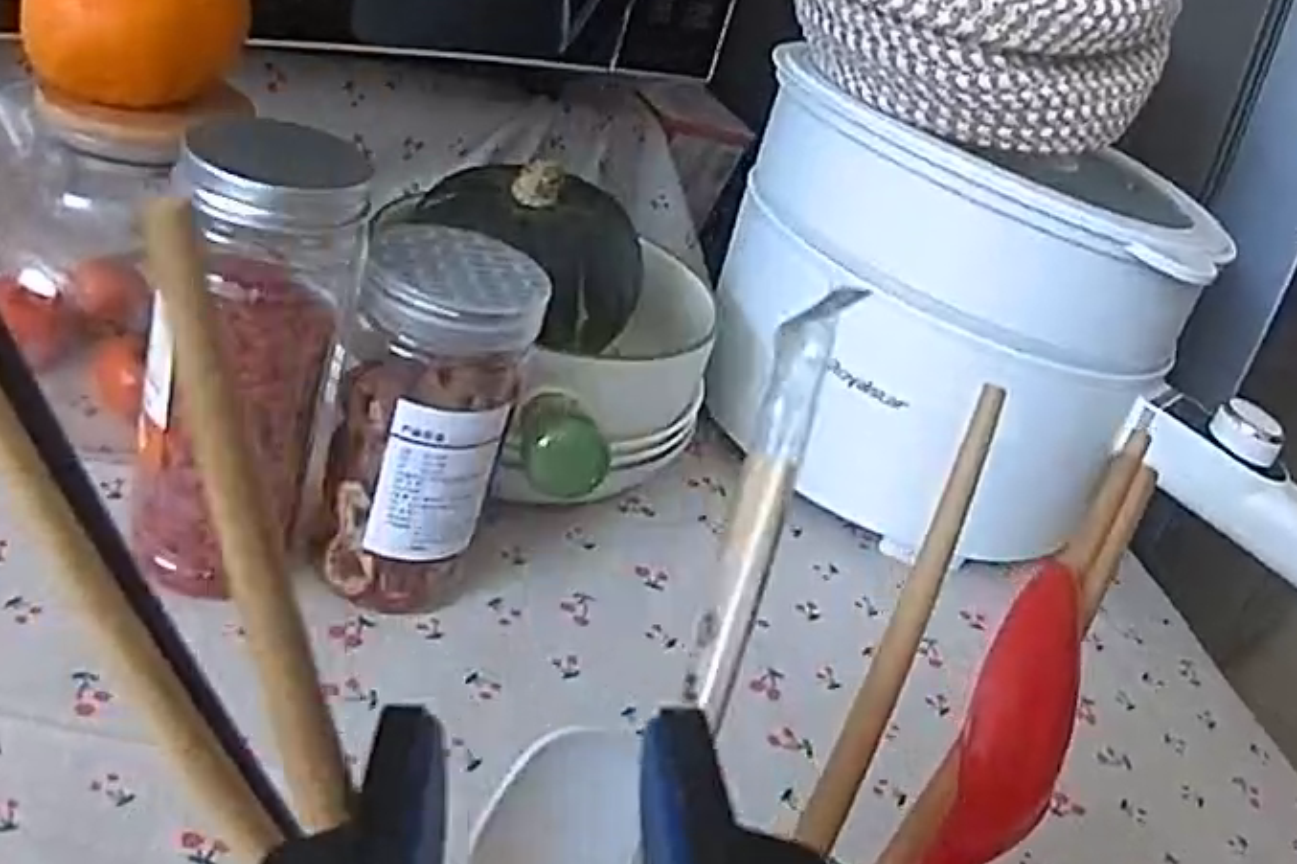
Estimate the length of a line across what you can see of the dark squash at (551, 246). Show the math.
Physical size ~ 9.0 cm
Edges: (467, 169), (629, 318)
Size in the image = sqrt((629 - 467)**2 + (318 - 169)**2) = 220 px
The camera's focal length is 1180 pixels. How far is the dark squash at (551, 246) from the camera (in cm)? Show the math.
Depth = focal length * physical size / size in the image = 1180 * 9.0 / 220 = 48.3 cm
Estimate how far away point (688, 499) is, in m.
0.511
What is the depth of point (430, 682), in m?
0.376
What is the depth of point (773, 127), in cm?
50.9
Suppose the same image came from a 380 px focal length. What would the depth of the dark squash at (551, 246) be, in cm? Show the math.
Depth = focal length * physical size / size in the image = 380 * 9.0 / 220 = 15.5 cm
